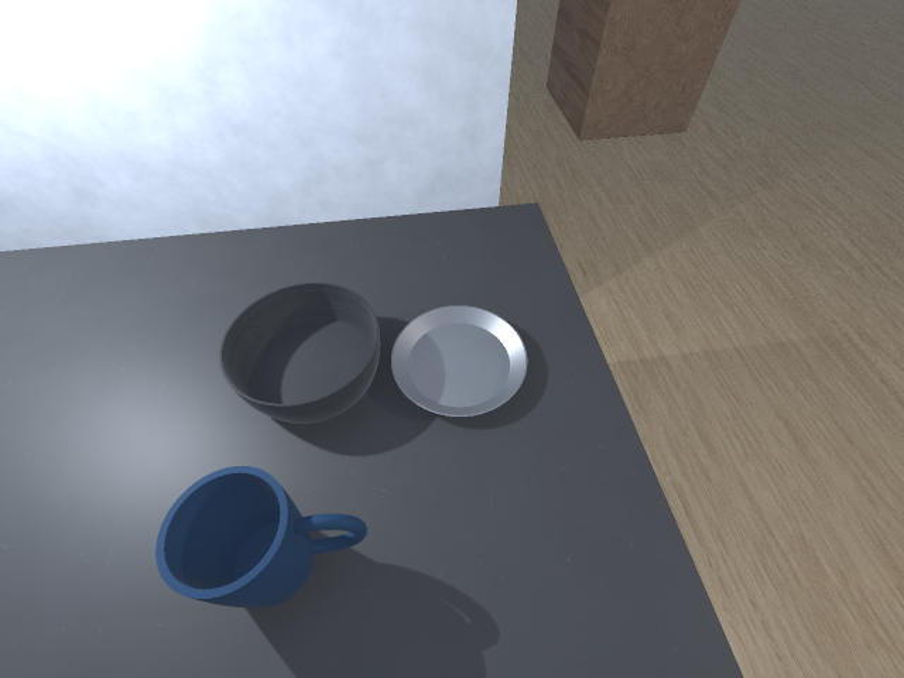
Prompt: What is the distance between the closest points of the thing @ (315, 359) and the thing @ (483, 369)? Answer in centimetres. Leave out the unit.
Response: 1.2

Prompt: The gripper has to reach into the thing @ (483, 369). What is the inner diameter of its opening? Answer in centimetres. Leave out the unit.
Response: 13.2

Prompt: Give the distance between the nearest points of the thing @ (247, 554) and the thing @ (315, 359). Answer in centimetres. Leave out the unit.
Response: 6.8

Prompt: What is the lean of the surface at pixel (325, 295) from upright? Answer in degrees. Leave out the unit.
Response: 6

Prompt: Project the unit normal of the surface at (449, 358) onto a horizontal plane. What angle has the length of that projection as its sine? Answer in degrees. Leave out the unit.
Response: 0

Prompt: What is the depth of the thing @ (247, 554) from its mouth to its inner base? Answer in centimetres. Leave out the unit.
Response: 9.0

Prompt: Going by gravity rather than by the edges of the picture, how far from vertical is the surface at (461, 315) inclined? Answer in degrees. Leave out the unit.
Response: 53

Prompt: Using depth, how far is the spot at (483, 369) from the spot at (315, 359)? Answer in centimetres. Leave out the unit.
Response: 17.1

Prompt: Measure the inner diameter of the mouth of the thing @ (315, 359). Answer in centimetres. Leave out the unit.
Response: 13.9

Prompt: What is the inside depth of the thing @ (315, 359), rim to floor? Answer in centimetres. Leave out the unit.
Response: 4.7

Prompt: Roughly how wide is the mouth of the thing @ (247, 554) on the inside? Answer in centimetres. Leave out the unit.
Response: 6.7

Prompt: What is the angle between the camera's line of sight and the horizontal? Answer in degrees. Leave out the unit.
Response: 52

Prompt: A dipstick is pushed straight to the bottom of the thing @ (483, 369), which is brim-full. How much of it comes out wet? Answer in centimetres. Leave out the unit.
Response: 1.1

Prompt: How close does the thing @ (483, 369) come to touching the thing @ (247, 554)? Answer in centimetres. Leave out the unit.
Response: 11.8

